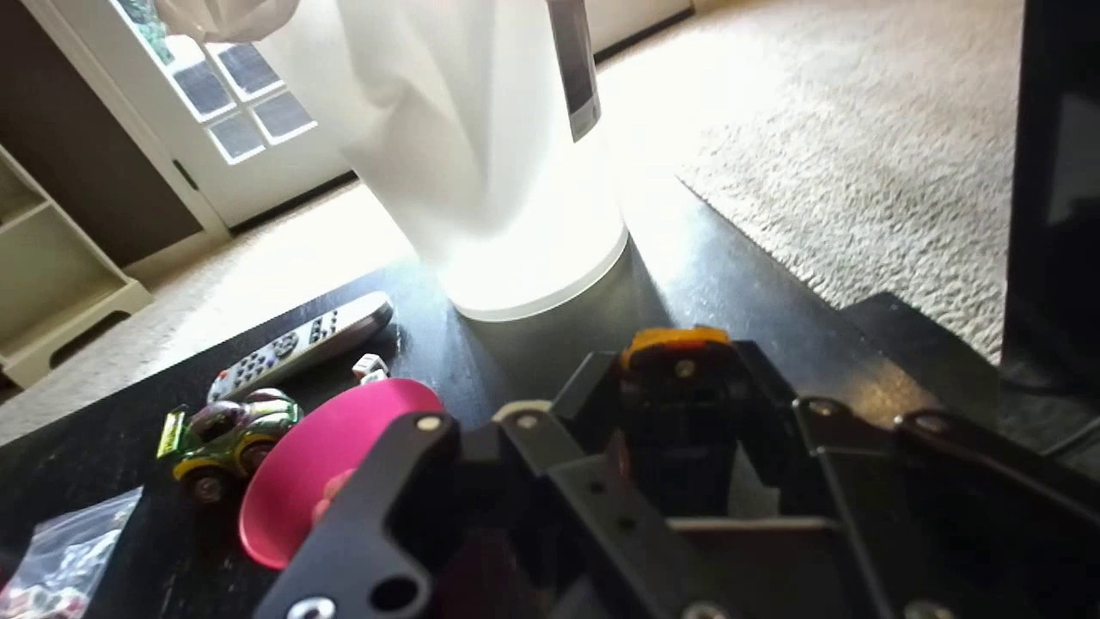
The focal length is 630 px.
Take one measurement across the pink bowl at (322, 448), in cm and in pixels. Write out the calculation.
Actual size ≈ 12.2 cm
Edges: (242, 543), (408, 379)
Size in the image = sqrt((408 - 242)^2 + (543 - 379)^2) = 233 px
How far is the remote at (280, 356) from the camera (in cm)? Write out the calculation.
Actual size ≈ 16.9 cm
Edges: (209, 389), (391, 306)
Size in the image = sqrt((391 - 209)^2 + (389 - 306)^2) = 200 px
Distance from the camera = focal length * actual size / size in the image = 630 * 16.9 / 200 = 53.2 cm
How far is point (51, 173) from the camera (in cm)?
233.3
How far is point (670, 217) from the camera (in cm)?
51.3
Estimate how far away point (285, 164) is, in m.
2.708
